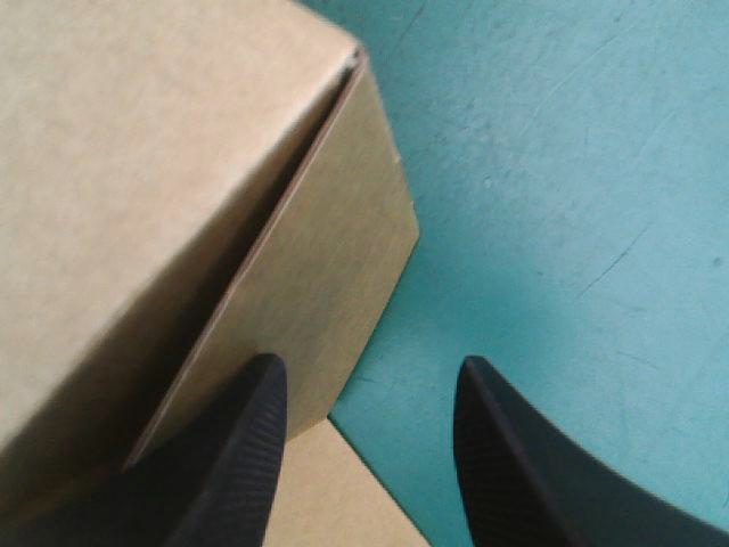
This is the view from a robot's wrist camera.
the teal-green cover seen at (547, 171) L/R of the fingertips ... right
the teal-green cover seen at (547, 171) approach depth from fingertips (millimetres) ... 153
